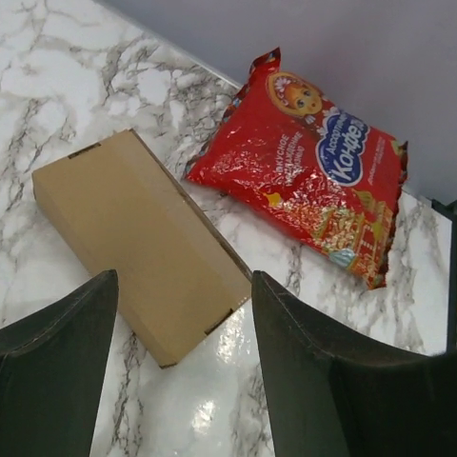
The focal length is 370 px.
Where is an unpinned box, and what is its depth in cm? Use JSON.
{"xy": [140, 238], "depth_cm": 29.1}
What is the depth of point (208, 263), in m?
0.301
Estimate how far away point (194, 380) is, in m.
0.313
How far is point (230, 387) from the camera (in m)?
0.321
